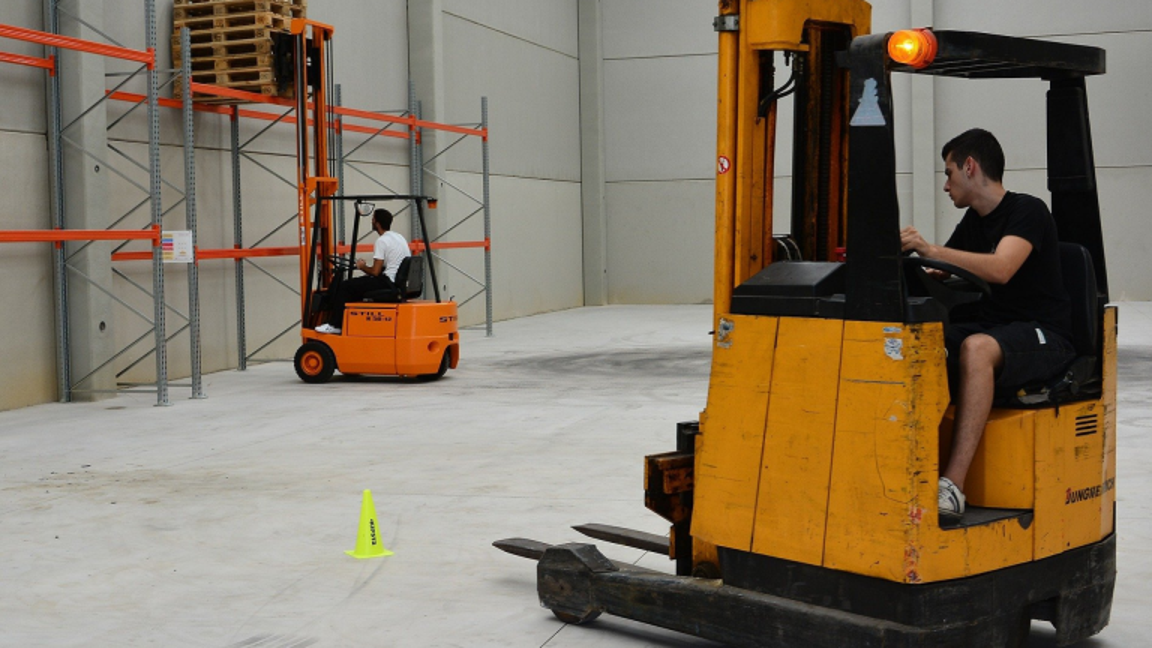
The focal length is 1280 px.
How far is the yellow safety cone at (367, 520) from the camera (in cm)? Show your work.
Endpoints: (364, 490), (387, 556)
True size: about 33.5 cm
Size in the image = sqrt((387 - 364)^2 + (556 - 490)^2) = 70 px
Depth = focal length * true size / size in the image = 1280 * 33.5 / 70 = 612.6 cm
